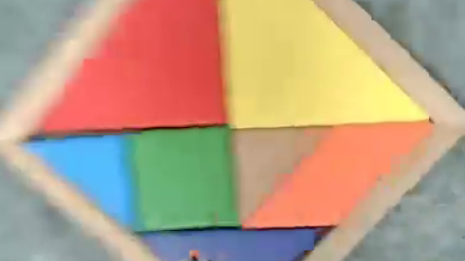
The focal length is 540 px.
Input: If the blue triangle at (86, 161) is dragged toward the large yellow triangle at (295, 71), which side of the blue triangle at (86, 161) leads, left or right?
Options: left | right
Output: right
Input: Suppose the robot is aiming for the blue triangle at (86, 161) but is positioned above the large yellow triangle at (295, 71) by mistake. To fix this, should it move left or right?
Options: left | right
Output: left
